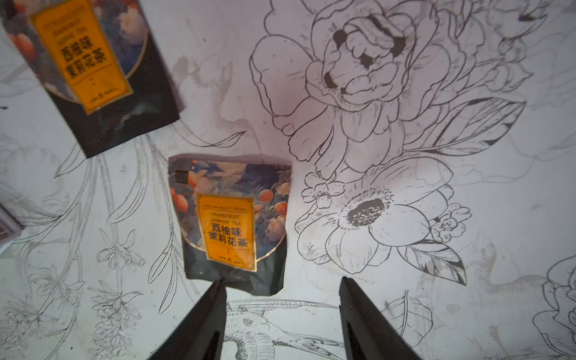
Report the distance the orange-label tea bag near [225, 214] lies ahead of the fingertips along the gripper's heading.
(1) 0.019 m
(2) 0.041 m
2
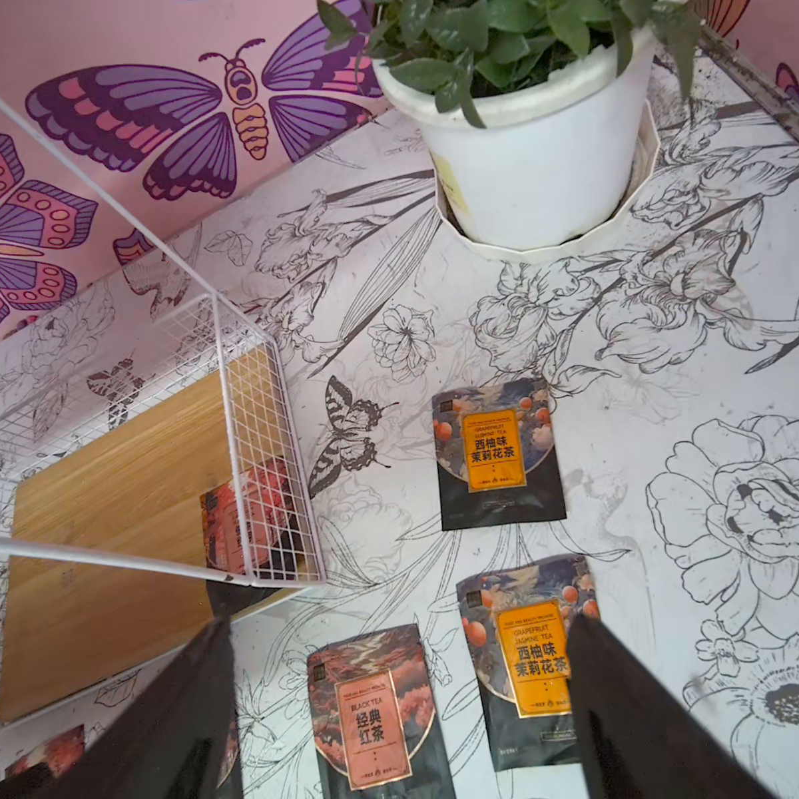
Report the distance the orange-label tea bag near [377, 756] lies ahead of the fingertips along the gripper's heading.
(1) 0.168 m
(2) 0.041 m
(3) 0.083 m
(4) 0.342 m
3
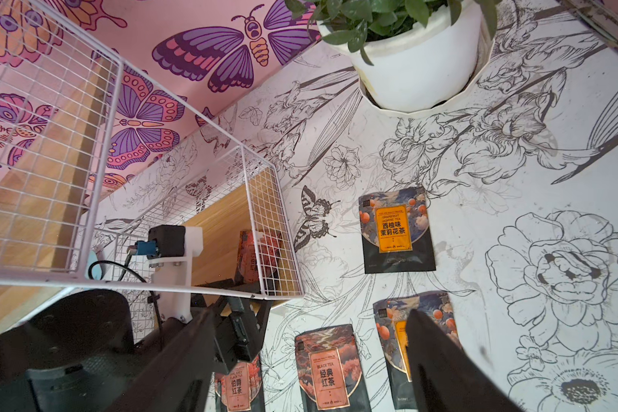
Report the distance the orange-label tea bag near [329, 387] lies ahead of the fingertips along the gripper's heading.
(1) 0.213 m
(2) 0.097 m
2
